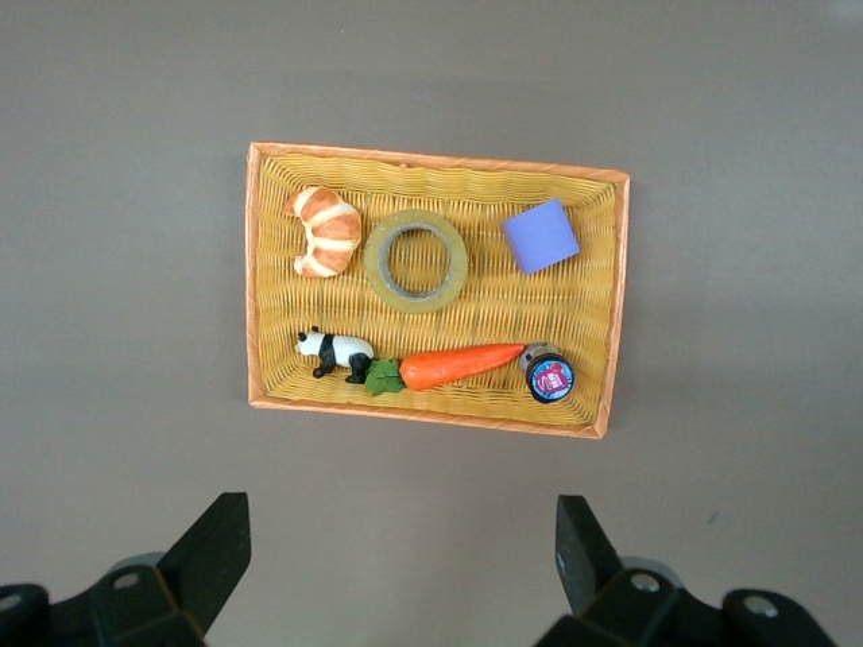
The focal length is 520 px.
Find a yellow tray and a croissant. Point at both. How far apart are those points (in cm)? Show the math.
Yellow tray: pixel (568, 303), depth ≈ 60.4 cm
Croissant: pixel (333, 228), depth ≈ 56.0 cm
Offset in the image plane ≈ 27.4 cm
Depth offset = 60.4 - 56.0 = 4.4 cm
Straight-line distance = √(offset in the image plane² + depth offset²) = √(27.4² + 4.4²) = 27.8 cm
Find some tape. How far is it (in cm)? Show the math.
Position in the image: (394, 295)
Edges: (415, 209), (415, 313)
Apparent size = 313 - 209 = 104 px
Real size ≈ 11.3 cm
Distance = focal length · real size / apparent size = 520 · 11.3 / 104 = 56.5 cm
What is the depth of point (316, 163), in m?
0.560
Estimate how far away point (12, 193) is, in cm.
61.9
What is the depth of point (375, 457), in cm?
64.8
